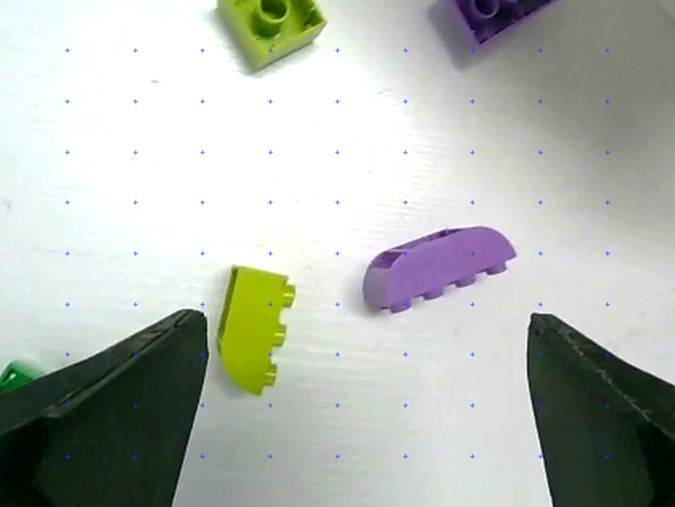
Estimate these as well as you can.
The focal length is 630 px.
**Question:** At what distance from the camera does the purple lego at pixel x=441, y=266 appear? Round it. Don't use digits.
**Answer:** twenty-six centimetres

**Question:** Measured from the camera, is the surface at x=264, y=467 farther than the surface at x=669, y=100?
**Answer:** no

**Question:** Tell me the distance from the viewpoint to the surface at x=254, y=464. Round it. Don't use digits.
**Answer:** twenty-seven centimetres

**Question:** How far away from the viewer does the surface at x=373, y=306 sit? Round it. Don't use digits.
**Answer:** twenty-nine centimetres

